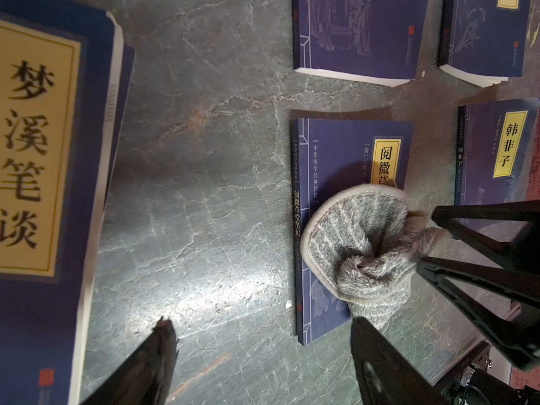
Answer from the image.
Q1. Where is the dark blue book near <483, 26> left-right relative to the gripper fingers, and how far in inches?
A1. 10.9 right

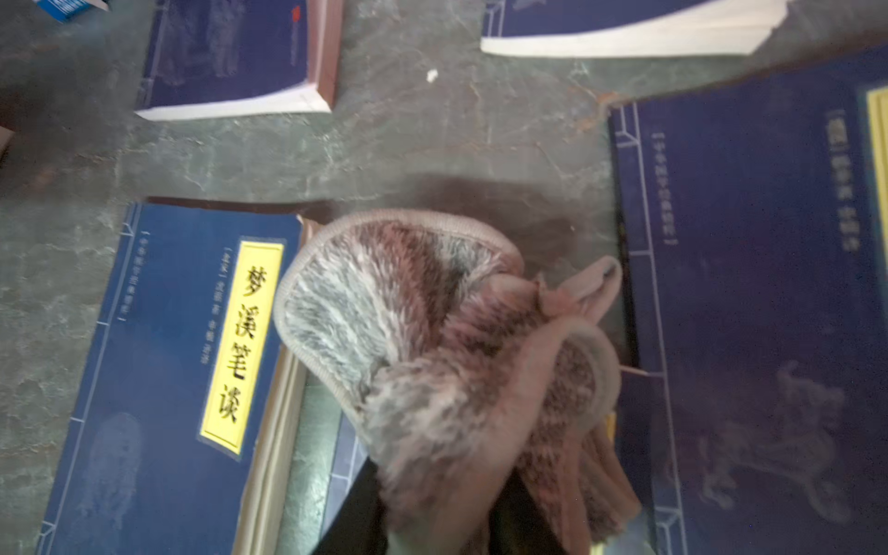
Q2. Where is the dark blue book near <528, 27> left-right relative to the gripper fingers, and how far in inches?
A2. 1.8 right

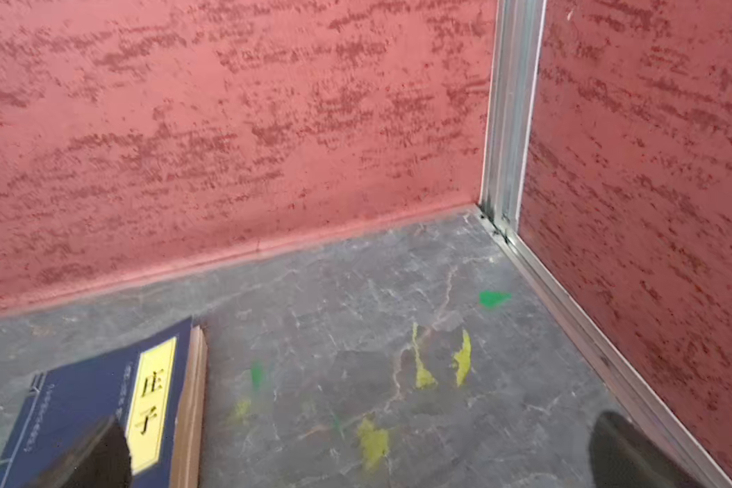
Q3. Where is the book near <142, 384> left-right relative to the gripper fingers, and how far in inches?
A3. 6.2 left

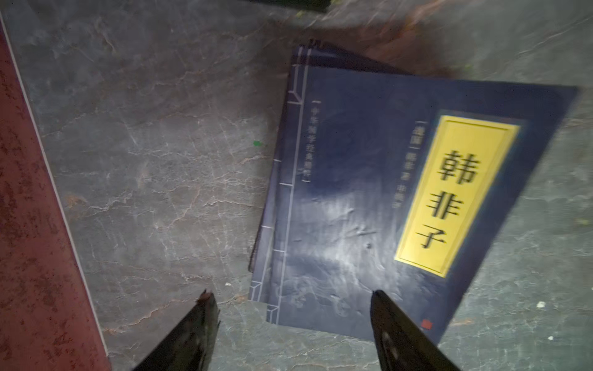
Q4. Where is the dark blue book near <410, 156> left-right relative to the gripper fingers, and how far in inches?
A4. 2.7 right

